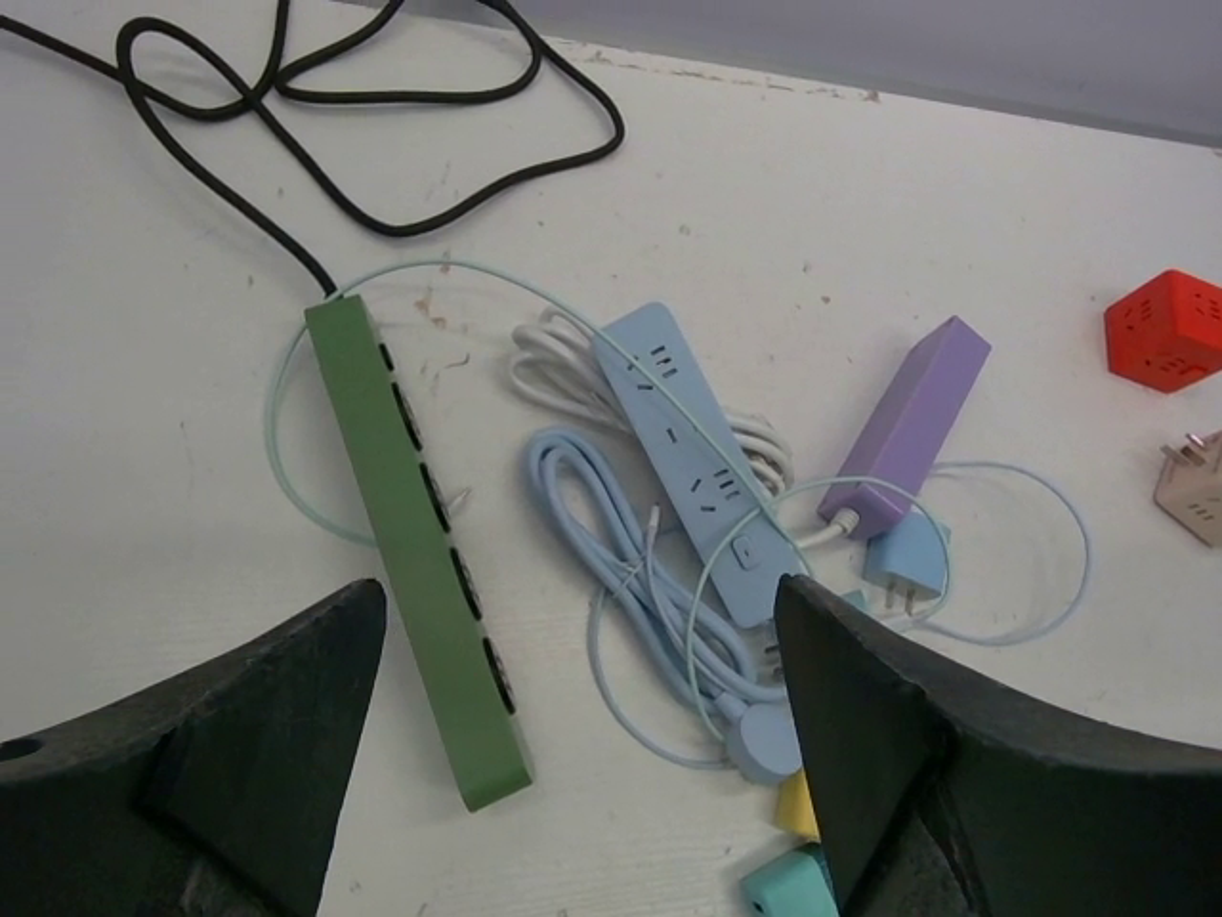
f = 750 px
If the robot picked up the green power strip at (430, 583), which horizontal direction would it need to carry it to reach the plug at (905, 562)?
Right
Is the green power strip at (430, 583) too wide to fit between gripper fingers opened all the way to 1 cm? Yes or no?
Yes
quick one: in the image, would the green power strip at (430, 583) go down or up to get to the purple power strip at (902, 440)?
Up
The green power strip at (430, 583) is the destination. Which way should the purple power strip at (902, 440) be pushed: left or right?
Left
